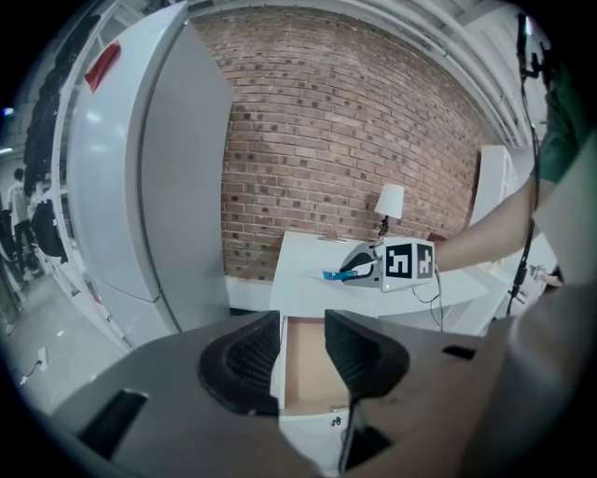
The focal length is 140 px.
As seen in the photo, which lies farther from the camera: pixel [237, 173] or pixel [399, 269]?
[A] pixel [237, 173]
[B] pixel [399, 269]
A
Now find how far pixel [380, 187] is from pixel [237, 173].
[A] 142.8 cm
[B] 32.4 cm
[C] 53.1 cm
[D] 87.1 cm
D
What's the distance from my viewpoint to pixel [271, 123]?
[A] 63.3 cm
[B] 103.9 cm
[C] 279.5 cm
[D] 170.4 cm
A
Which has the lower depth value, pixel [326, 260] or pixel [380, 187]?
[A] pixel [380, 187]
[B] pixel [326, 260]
B
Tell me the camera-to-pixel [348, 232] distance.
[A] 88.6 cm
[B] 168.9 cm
A
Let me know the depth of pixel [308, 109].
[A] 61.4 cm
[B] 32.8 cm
A
